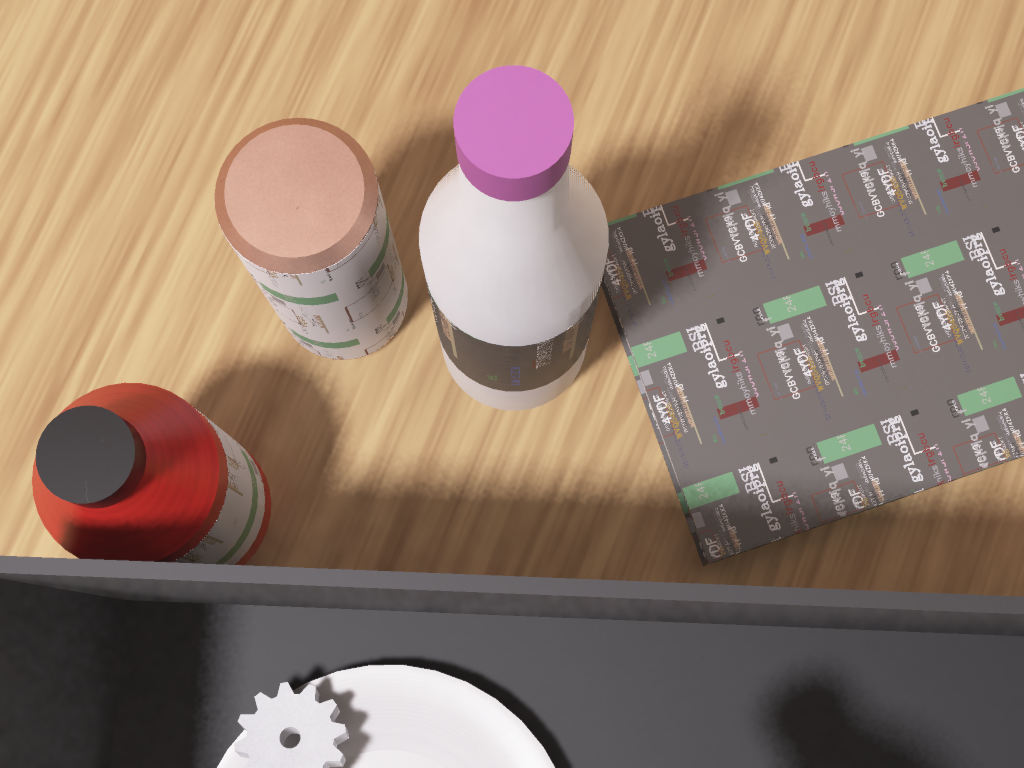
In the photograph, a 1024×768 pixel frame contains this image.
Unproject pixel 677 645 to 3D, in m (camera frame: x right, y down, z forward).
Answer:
(0.065, 0.103, 0.536)

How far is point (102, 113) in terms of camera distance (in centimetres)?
58.5

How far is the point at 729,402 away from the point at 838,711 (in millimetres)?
127

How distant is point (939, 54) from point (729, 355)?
0.558 feet

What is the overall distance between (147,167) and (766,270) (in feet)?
0.866

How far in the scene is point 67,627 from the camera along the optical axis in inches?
18.52

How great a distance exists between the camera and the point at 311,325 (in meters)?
0.503

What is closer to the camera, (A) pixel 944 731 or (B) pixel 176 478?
(B) pixel 176 478

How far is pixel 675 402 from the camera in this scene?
1.775ft

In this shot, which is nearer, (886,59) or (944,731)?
(944,731)

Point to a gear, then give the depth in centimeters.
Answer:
(289, 722), 50.0 centimeters

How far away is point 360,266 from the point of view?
45.6 cm

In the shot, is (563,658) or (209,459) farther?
(563,658)

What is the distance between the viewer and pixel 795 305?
21.62 inches

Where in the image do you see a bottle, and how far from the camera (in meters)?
(148,481), 0.428 meters

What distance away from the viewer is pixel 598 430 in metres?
0.557

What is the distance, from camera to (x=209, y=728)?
0.530m

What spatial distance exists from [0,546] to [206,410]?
98mm

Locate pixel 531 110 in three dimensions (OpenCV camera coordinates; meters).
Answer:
(0.005, -0.068, 0.339)
